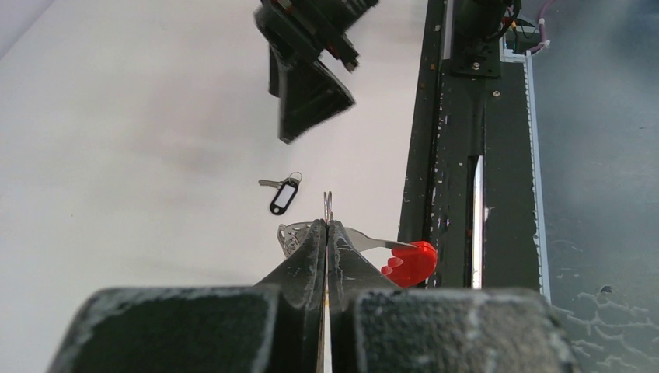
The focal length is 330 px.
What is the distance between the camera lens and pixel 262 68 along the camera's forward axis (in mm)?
529

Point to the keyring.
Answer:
[284,196]

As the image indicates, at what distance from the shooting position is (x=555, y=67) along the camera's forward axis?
0.49 meters

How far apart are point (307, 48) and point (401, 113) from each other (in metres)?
0.26

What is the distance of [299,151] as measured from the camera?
0.45 meters

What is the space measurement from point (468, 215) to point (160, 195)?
38.8 cm

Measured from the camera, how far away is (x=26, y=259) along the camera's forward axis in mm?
401

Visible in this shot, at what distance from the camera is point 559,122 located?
0.45m

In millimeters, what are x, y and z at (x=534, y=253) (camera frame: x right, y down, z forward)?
(225, 73, 368)

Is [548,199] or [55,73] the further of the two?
[55,73]

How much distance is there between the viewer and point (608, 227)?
0.38 m

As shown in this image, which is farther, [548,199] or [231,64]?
[231,64]

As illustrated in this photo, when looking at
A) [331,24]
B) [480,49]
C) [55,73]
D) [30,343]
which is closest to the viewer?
[331,24]

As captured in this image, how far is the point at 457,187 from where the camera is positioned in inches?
16.23

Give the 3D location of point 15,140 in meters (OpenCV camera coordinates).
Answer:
(-0.465, -0.070, 0.488)

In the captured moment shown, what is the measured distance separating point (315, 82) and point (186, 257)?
26.0cm

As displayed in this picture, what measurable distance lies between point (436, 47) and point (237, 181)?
1.243 feet

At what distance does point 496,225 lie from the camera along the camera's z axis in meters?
0.39
